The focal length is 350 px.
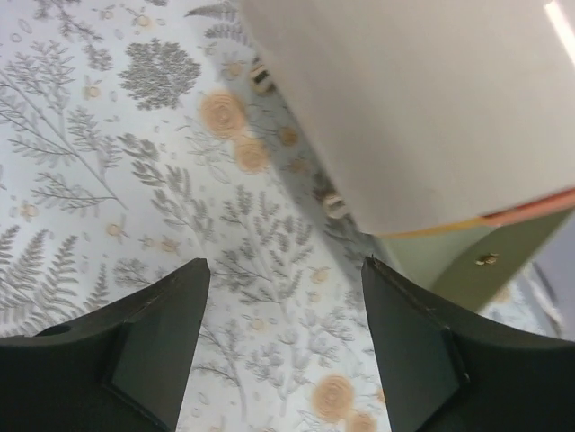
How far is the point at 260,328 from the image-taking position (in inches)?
11.56

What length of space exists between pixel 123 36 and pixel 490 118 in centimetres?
27.7

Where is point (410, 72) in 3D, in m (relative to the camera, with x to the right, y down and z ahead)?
(0.048, -0.058, 0.137)

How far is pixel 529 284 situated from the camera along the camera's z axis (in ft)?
1.315

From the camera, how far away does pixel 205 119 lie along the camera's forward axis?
293 mm

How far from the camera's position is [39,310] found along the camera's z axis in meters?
0.248

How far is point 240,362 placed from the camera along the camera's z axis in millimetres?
287

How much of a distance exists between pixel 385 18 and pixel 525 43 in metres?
0.049

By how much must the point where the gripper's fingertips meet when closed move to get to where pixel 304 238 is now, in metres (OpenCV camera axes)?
(0.016, -0.003, 0.161)

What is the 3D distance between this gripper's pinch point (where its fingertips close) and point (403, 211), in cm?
6.8

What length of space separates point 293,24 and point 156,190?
166mm

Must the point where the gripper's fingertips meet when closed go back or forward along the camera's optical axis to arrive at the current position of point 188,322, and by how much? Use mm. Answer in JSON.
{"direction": "back", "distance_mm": 29}

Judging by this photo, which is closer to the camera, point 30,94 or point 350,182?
point 350,182

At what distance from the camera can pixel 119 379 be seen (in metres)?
0.073

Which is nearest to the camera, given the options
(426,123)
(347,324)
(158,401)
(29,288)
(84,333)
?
(84,333)

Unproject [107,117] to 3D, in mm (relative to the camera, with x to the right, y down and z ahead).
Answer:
(-139, -79, 271)

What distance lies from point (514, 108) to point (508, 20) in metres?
0.028

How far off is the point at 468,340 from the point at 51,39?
33.0cm

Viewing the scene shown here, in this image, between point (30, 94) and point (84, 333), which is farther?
point (30, 94)

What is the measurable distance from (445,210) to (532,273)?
34.1 centimetres

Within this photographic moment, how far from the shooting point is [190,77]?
29.1 centimetres

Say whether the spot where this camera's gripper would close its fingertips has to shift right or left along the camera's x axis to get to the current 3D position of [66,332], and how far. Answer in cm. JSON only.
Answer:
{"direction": "left", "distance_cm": 4.4}

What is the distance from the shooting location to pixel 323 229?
0.317 m

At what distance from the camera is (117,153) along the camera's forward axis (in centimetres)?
27.1

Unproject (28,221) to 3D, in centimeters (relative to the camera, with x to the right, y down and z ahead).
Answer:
(-18.6, 0.1, 25.0)

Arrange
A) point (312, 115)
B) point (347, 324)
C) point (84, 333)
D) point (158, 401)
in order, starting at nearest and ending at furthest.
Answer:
point (84, 333) < point (158, 401) < point (312, 115) < point (347, 324)

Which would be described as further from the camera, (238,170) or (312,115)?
(238,170)
